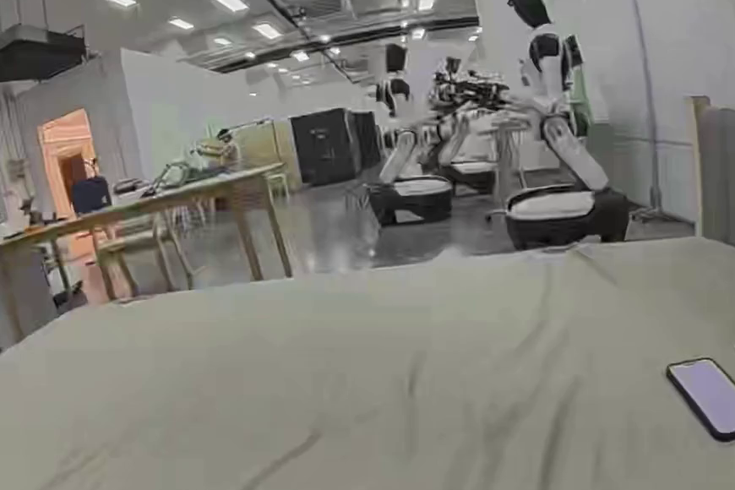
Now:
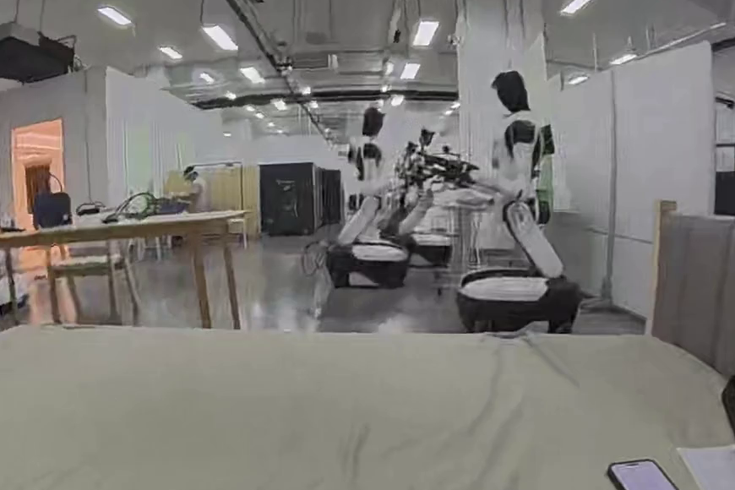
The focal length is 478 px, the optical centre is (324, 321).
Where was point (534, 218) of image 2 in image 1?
[572, 131]
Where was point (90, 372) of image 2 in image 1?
[146, 341]
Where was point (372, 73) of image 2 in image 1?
[388, 10]
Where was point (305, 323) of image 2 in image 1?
[359, 264]
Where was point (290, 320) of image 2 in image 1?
[343, 263]
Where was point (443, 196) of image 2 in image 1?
[479, 122]
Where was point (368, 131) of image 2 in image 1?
[393, 67]
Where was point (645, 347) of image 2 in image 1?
[695, 248]
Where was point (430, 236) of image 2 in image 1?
[471, 163]
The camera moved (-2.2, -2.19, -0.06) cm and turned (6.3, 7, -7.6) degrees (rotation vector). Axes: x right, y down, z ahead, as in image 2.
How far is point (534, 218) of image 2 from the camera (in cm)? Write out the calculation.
In image 1: (572, 131)
Lens distortion: too large to triangulate
Estimated depth ≈ 256.2 cm
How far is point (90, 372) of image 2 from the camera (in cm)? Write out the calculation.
In image 1: (146, 341)
Lens distortion: too large to triangulate
Estimated depth ≈ 101.8 cm
